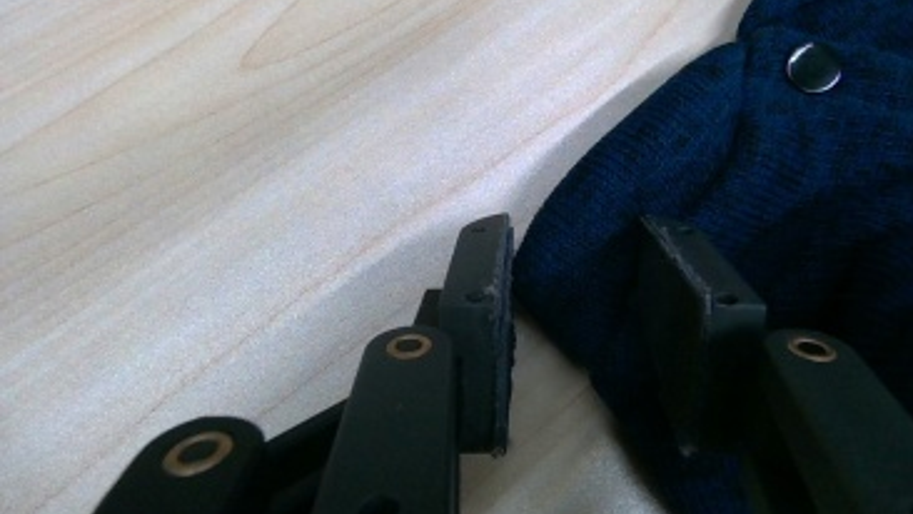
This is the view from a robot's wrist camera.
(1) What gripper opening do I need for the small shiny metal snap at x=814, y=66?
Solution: 10 millimetres
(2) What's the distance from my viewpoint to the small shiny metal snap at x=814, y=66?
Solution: 107 millimetres
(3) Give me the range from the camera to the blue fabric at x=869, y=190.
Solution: 98 millimetres
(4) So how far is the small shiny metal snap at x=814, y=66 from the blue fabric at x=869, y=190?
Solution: 28 millimetres
